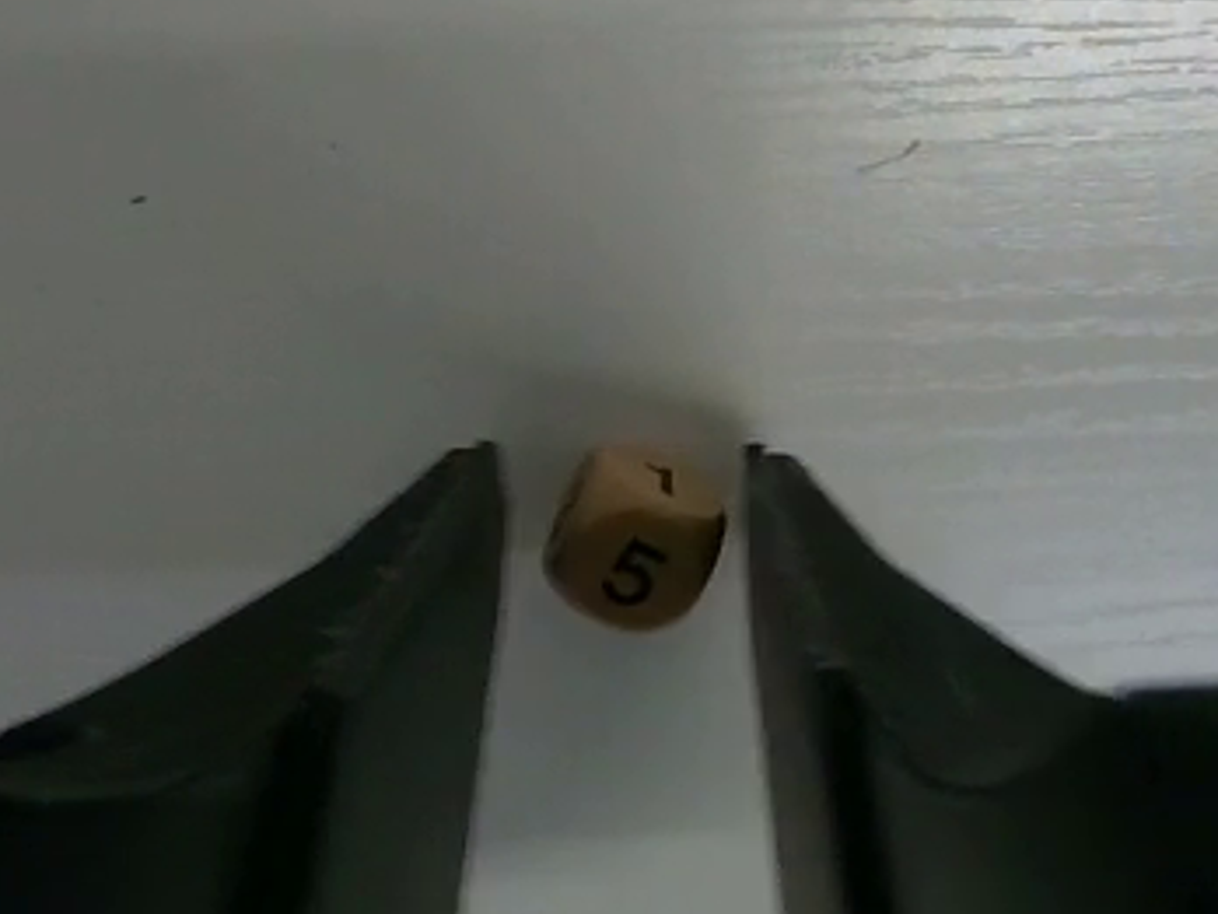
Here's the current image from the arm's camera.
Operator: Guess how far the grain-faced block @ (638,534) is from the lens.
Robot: roughly 143 millimetres
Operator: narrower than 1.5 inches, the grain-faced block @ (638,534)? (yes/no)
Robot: yes
